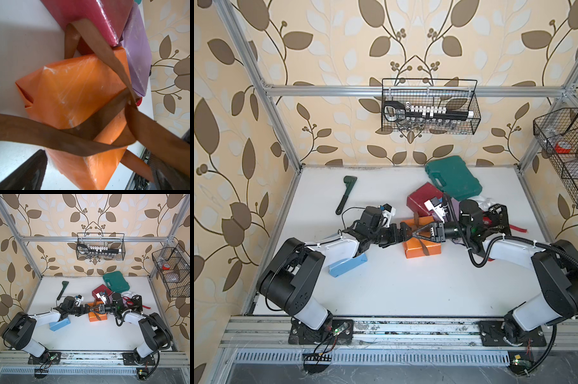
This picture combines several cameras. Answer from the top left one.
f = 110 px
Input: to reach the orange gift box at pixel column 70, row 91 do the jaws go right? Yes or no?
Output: no
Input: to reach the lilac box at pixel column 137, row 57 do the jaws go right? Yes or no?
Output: yes
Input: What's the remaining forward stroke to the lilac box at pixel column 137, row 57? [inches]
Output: 5.9 in more.
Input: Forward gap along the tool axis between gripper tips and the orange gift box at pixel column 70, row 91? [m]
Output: Roughly 0.019 m.
